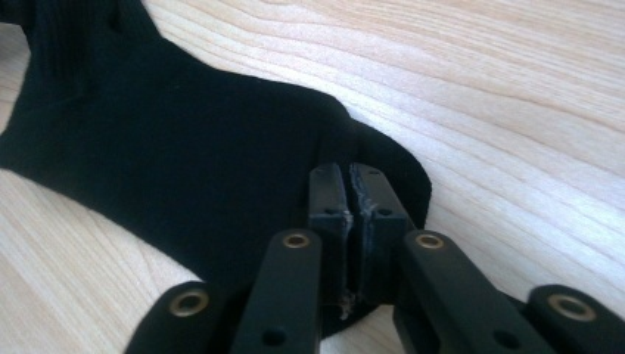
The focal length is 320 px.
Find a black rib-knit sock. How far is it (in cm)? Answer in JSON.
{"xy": [180, 143], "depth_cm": 13.8}
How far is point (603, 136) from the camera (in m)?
0.108
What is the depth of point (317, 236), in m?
0.072
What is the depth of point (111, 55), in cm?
17.1
